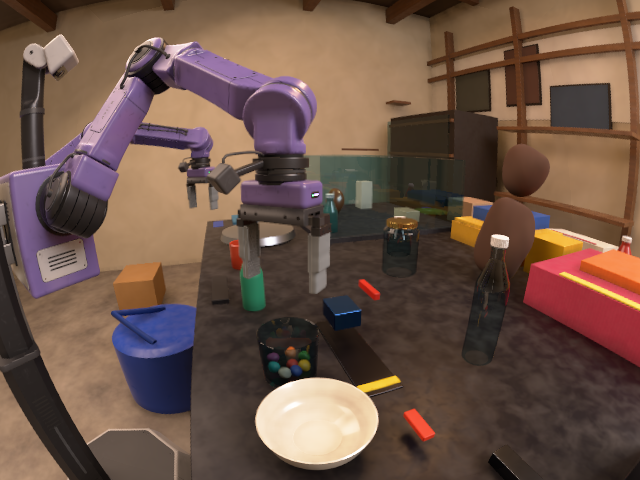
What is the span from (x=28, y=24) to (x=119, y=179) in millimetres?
2480

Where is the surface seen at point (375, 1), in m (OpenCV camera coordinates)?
(0.694, -2.982, 3.207)

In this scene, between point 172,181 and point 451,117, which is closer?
point 451,117

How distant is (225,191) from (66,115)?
3773mm

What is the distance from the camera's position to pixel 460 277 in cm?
100.6

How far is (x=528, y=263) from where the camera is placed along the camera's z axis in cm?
100.2

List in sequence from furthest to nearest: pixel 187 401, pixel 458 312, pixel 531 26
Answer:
pixel 531 26, pixel 187 401, pixel 458 312

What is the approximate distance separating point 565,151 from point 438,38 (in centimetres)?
238.4

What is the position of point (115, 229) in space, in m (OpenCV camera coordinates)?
(-2.293, -0.118, 3.101)

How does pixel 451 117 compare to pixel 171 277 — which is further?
pixel 171 277

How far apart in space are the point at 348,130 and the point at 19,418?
4.003 metres

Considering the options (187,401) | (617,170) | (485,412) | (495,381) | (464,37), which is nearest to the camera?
(485,412)

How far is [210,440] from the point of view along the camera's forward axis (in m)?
0.399

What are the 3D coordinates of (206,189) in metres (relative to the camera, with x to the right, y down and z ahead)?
(-1.239, -0.551, 3.332)

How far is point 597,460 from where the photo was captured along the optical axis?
269 mm

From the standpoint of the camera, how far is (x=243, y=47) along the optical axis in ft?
9.946

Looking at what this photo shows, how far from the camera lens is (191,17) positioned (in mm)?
2750

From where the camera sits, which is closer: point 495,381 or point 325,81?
point 495,381

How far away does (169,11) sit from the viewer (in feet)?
8.686

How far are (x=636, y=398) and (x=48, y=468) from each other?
2000mm

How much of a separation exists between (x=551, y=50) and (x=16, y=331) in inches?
144.91

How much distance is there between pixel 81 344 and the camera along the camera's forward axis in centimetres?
176.8

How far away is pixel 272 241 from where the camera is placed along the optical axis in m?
1.357
